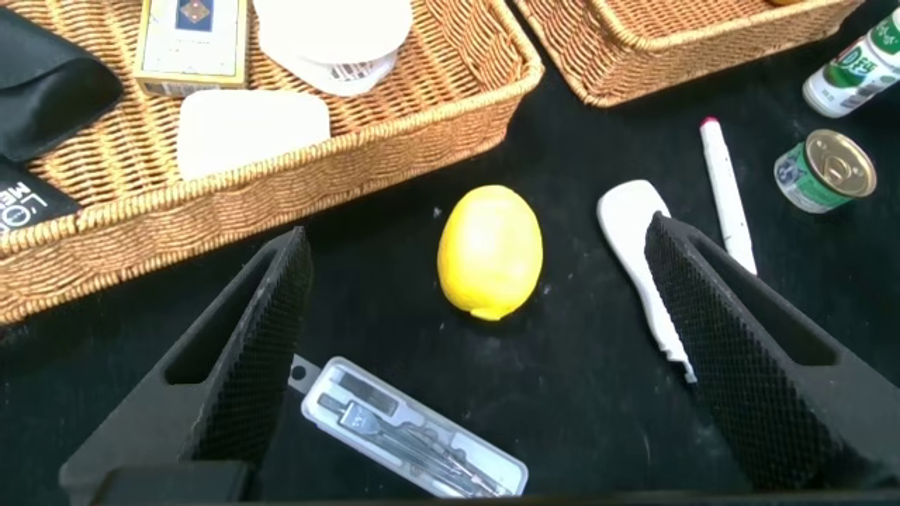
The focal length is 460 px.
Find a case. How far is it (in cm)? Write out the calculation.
Location: (408, 436)
Edge pixels: (396, 472), (432, 412)
Span in the image = sqrt((432 - 396)^2 + (472 - 412)^2) = 70 px
Actual span: about 3.5 cm
Distance from the camera = focal length * actual span / span in the image = 460 * 3.5 / 70 = 23.0 cm
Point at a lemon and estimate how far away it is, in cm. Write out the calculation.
Location: (490, 253)
Edge pixels: (471, 314), (512, 190)
Span in the image = sqrt((512 - 471)^2 + (314 - 190)^2) = 131 px
Actual span: about 7.6 cm
Distance from the camera = focal length * actual span / span in the image = 460 * 7.6 / 131 = 26.7 cm
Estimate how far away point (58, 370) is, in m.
0.23
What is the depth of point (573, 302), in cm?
30.9
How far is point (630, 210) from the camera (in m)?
0.32
